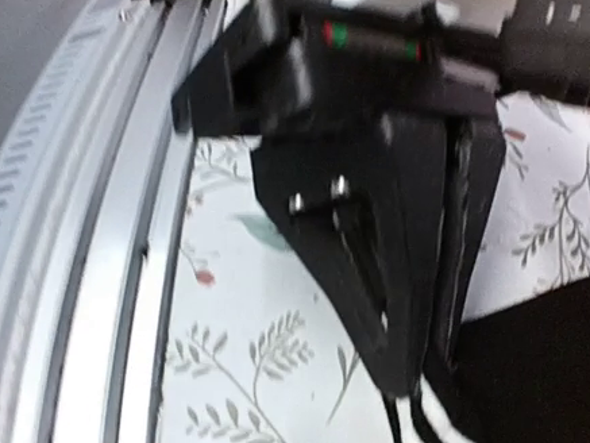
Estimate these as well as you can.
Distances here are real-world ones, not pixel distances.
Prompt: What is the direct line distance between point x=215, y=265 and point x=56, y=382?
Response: They're about 79 millimetres apart.

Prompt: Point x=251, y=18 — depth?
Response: Depth: 93 millimetres.

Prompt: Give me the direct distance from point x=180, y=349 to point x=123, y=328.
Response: Straight line: 26 millimetres.

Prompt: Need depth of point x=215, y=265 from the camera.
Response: That's 177 millimetres.

